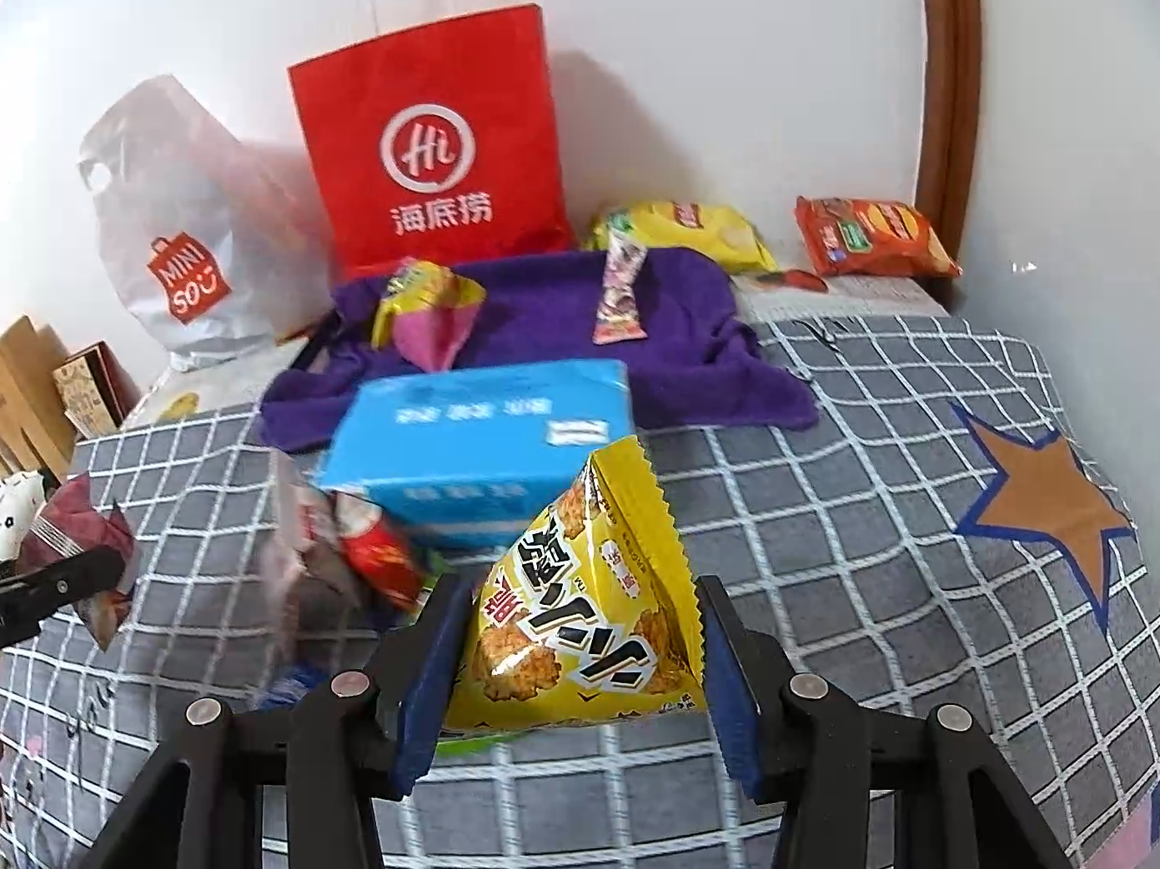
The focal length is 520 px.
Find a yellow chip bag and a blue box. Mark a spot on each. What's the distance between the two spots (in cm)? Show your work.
Yellow chip bag: pixel (585, 619), depth ~ 9.2 cm
Blue box: pixel (460, 454), depth ~ 23.0 cm
Offset across the image ~ 6.3 cm
Depth offset = 23.0 - 9.2 = 13.8 cm
Total distance = sqrt(offset across the image**2 + depth offset**2) = sqrt(6.3**2 + 13.8**2) = 15.2 cm
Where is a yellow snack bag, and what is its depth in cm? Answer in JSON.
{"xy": [720, 232], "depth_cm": 45.6}
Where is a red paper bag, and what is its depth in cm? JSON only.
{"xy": [428, 127], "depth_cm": 35.5}
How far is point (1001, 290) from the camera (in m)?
0.421
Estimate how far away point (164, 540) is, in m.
0.270
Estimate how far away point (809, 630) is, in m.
0.208
